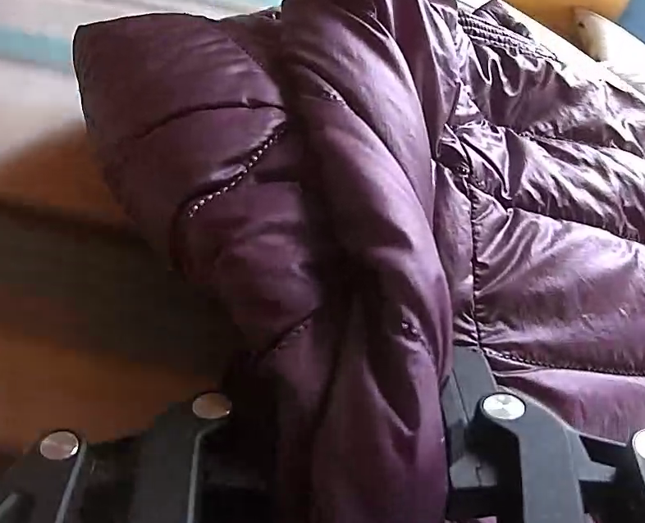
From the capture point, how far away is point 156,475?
7.1cm

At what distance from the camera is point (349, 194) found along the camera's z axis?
0.09 metres

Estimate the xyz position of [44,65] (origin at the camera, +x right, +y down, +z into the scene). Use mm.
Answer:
(-123, -80, 184)

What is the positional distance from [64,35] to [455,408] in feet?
0.73

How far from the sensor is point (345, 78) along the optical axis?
0.10 m

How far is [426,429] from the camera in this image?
0.260ft

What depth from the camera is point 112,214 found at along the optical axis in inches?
6.54

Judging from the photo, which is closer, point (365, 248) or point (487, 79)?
point (365, 248)

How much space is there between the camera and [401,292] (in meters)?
0.09

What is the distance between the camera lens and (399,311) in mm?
85

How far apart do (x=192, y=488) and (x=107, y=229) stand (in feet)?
0.38

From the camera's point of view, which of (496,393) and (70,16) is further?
(70,16)

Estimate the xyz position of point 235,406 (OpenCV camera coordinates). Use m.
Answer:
(-0.016, 0.027, 0.090)

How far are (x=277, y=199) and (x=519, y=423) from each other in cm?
6.0

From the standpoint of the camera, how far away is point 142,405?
0.459 feet

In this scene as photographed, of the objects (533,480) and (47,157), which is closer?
(533,480)

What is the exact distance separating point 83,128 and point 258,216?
0.410 ft
